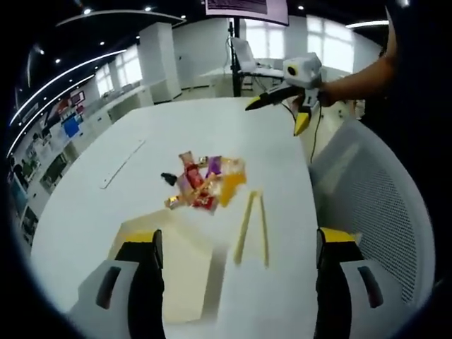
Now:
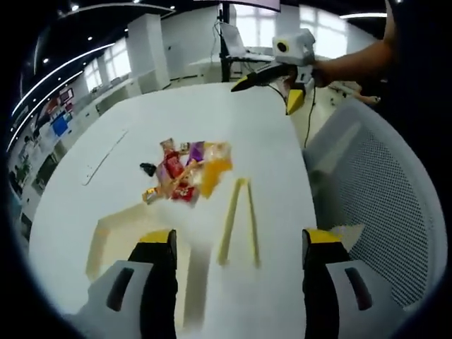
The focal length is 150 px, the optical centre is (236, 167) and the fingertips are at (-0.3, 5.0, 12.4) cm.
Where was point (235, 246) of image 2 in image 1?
[248, 250]
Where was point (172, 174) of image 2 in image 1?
[193, 184]
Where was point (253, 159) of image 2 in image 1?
[264, 174]
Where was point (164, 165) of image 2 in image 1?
[185, 176]
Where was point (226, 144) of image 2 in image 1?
[240, 160]
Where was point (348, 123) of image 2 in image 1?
[349, 142]
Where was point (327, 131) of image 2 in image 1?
[330, 150]
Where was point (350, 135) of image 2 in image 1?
[351, 152]
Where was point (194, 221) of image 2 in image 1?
[213, 227]
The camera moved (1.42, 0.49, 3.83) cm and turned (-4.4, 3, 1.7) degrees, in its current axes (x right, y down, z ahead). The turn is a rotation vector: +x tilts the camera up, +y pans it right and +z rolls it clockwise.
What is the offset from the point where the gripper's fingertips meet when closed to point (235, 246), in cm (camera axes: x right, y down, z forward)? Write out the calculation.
Match in image 1: (248, 250)
Lens distortion: too large to triangulate
Depth by eye ≈ 18.8 cm
Right of the camera ≈ -0.2 cm
Down from the camera ≈ 11.1 cm
From the fingertips = (right, down, depth) − fingertips = (-0.2, 11.1, 18.8) − (-0.3, 5.0, 12.4) = (0.1, 6.1, 6.4) cm
Between the fingers? no
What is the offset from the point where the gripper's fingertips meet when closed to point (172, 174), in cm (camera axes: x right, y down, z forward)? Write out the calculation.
Match in image 1: (193, 184)
Lens distortion: too large to triangulate
Depth by eye ≈ 27.1 cm
Right of the camera ≈ -12.4 cm
Down from the camera ≈ 1.2 cm
From the fingertips = (right, down, depth) − fingertips = (-12.4, 1.2, 27.1) − (-0.3, 5.0, 12.4) = (-12.1, -3.8, 14.7) cm
Between the fingers? no
